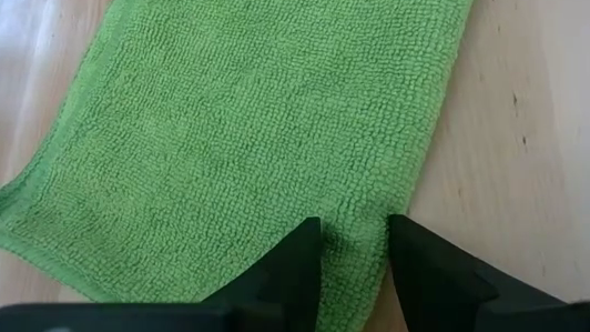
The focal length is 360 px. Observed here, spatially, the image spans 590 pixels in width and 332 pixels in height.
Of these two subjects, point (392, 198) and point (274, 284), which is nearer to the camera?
point (274, 284)

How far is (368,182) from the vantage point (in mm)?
112

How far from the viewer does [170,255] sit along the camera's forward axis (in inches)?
5.13

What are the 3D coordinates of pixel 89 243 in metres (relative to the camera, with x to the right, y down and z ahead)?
(-0.078, 0.030, 0.141)

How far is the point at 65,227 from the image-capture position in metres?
0.146

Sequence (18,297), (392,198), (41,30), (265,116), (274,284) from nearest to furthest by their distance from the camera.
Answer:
(274,284), (392,198), (265,116), (18,297), (41,30)

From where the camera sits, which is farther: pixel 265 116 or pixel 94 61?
pixel 94 61

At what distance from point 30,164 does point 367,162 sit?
146mm

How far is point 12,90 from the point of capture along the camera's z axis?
185 mm

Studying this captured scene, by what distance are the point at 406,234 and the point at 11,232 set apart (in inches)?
6.19

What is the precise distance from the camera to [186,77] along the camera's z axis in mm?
148

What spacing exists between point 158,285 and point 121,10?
4.81 inches

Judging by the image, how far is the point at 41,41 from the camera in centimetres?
18.8

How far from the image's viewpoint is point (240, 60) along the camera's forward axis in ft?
0.466

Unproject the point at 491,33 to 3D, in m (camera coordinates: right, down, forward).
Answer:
(0.065, -0.044, 0.114)

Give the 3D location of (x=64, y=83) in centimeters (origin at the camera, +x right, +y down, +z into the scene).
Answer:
(-10.7, -3.8, 17.4)

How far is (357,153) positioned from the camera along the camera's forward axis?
0.383 feet

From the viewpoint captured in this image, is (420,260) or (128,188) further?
(128,188)

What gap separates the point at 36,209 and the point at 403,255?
0.148m

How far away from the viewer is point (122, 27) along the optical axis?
163mm

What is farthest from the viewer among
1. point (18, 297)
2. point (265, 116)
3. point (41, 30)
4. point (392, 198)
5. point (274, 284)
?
point (41, 30)

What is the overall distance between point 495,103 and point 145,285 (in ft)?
0.437

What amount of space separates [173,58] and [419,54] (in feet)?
0.321
